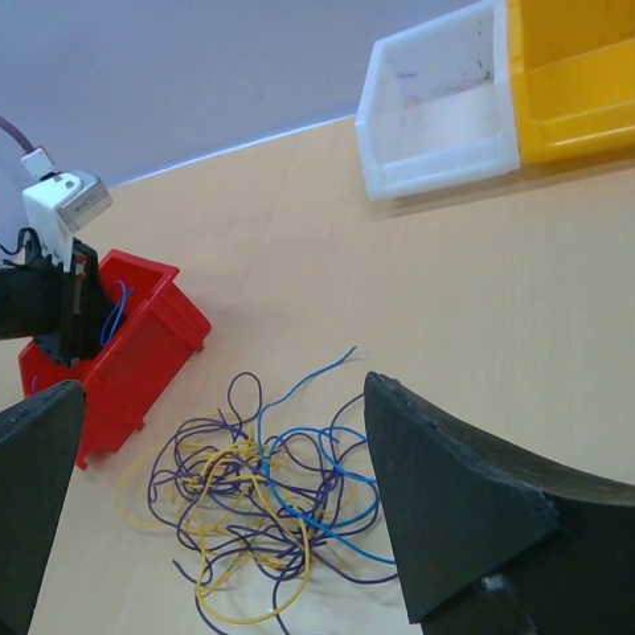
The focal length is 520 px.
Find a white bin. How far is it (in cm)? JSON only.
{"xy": [437, 109], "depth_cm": 52.7}
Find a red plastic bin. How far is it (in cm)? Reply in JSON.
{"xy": [163, 331], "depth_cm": 45.6}
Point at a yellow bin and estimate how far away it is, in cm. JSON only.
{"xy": [586, 56], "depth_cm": 46.5}
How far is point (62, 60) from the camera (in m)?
0.686
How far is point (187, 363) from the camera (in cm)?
48.6
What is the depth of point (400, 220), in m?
0.460
